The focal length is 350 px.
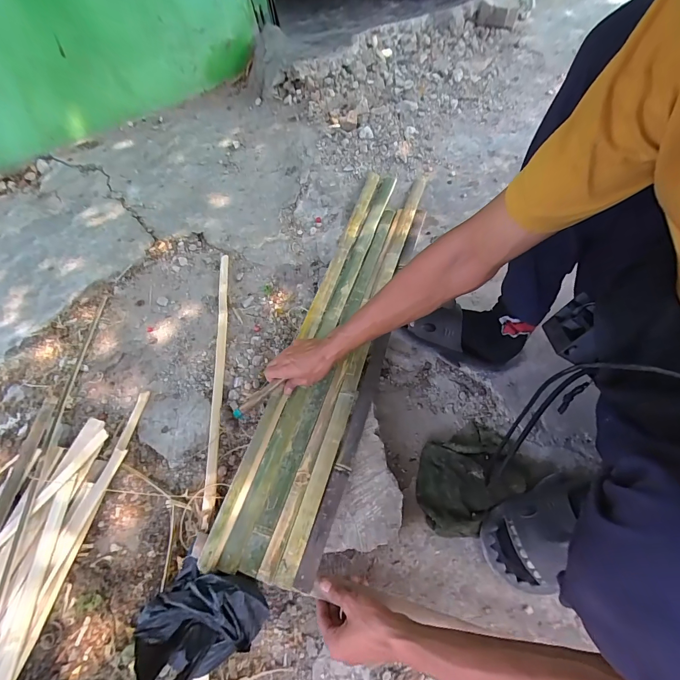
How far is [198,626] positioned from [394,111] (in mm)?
1437

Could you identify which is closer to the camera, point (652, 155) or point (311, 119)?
point (652, 155)

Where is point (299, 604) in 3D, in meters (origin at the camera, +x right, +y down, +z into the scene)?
(-0.065, 0.429, 0.561)

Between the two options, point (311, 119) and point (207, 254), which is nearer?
point (207, 254)

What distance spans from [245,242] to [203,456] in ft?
2.062

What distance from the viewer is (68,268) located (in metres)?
1.083

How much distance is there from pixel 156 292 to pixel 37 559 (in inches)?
26.21

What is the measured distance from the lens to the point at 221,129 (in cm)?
141.0

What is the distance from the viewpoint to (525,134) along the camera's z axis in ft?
3.608

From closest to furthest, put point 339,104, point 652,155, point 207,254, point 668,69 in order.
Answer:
1. point 668,69
2. point 652,155
3. point 207,254
4. point 339,104

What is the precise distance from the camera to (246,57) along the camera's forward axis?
4.853 feet

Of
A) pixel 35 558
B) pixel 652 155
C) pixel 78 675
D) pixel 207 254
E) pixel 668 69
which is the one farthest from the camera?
pixel 207 254

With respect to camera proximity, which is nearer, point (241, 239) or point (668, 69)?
point (668, 69)

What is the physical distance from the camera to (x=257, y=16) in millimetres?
1553

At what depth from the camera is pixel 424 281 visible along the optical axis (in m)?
0.448

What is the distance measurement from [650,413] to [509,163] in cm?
98.5

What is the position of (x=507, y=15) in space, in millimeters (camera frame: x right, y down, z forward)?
(654, -1269, 1354)

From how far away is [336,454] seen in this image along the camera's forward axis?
612mm

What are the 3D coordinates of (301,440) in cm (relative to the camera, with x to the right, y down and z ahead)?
(-7.0, 18.1, 62.4)

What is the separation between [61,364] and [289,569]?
2.600ft

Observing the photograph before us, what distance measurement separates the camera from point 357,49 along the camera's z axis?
127.7 cm

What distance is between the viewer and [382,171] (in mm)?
1065

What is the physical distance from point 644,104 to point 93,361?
1.082 m
